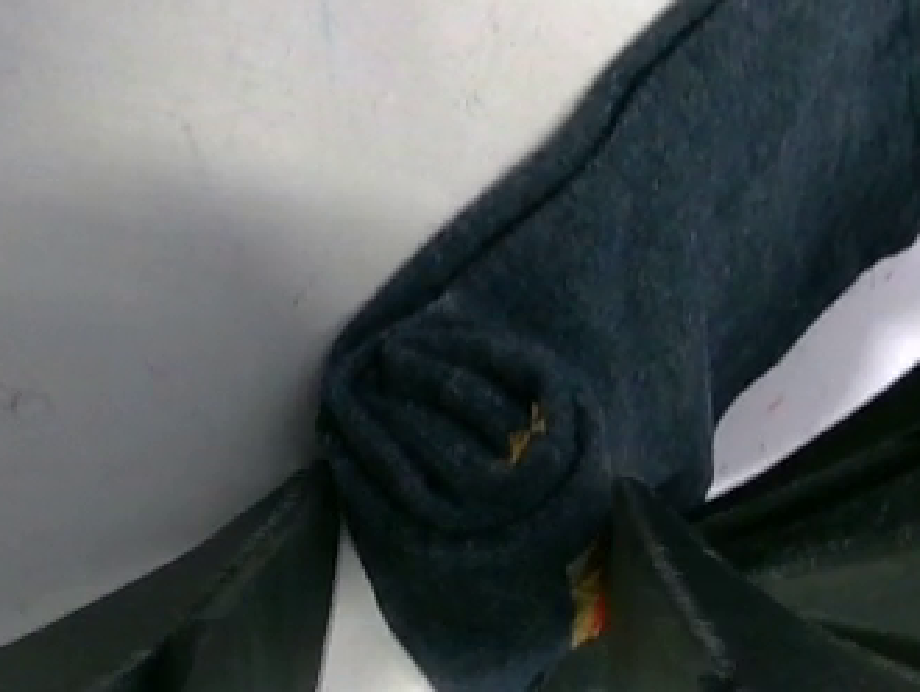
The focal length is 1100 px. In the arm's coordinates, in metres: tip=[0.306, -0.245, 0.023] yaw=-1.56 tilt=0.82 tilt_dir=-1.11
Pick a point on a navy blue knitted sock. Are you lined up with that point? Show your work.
Navy blue knitted sock: at (768, 146)
Going straight down, the gripper lands at: (462, 494)
Offset right in the image ≈ 0.071 m
Offset up in the image ≈ 0.029 m
Image right, in the arm's axes = (cos(yaw), sin(yaw)) = (cos(-1.56), sin(-1.56)) = (0.011, -1.000)
Image up, in the arm's axes = (-sin(yaw), cos(yaw)) = (1.000, 0.011)
Move = offset right × image right + offset up × image up = 0.071 × (0.011, -1.000) + 0.029 × (1.000, 0.011) = (0.030, -0.071) m
New position = tip + move = (0.306, -0.245) + (0.030, -0.071) = (0.336, -0.316) m
Distance to move = √(0.030² + (-0.071)²) = 0.077 m
Lined up (within 0.02 m)? 0.077 ≥ 0.02, so no
